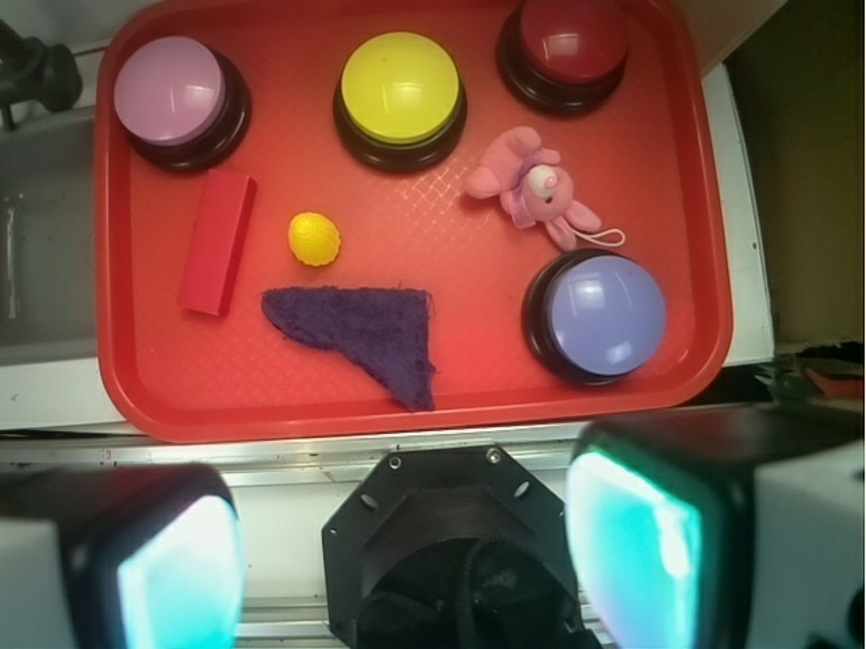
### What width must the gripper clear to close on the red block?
3.4 cm

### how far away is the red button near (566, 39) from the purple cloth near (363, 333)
22.9 cm

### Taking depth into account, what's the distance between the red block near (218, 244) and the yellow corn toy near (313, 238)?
6.5 cm

